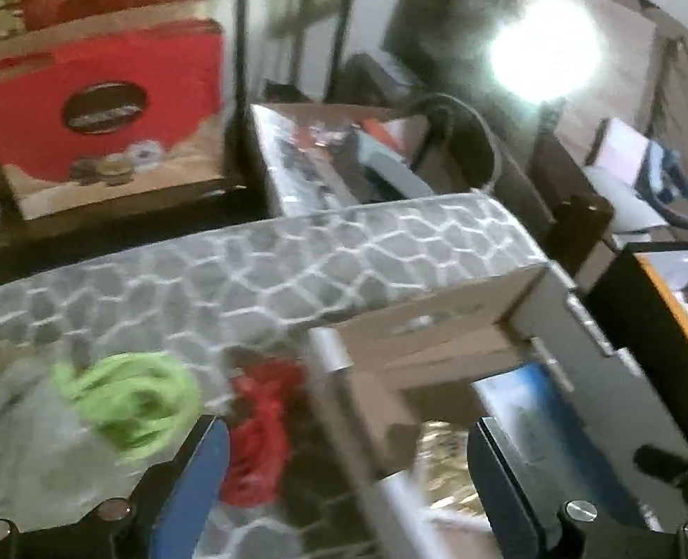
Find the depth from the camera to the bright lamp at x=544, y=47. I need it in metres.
Its depth is about 0.757 metres.
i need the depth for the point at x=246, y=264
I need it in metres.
Maybe 0.303 metres.
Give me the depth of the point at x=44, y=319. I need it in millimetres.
Looks like 244 millimetres.
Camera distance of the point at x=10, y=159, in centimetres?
The camera is 43.8 centimetres from the point at x=10, y=159.
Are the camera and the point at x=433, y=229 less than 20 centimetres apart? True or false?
False.
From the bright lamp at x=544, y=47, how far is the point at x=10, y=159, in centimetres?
Estimated: 98.0 centimetres.
